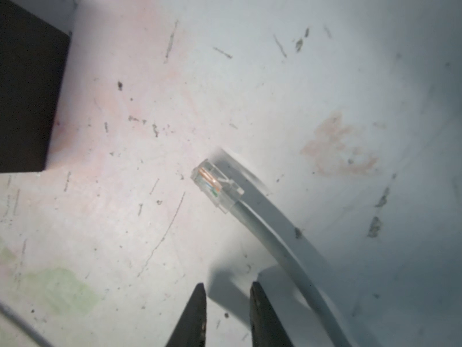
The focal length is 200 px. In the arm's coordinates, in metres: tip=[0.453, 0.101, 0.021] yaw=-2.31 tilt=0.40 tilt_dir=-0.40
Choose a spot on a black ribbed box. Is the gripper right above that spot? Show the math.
Black ribbed box: pixel (5, 52)
Where the gripper would land: (224, 287)
Gap right in the image ≈ -0.082 m
Gap up in the image ≈ 0.099 m
Image right, in the arm's axes = (cos(yaw), sin(yaw)) = (cos(-2.31), sin(-2.31)) = (-0.674, -0.739)
Image up, in the arm's axes = (-sin(yaw), cos(yaw)) = (0.739, -0.674)
Move = gap right · image right + gap up · image up = -0.082 · (-0.674, -0.739) + 0.099 · (0.739, -0.674) = (0.128, -0.006) m
Target = tip + move = (0.453, 0.101) + (0.128, -0.006) = (0.581, 0.095) m
Distance to move = √(0.128² + (-0.006)²) = 0.128 m
Lined up (within 0.02 m)? 0.128 ≥ 0.02, so no
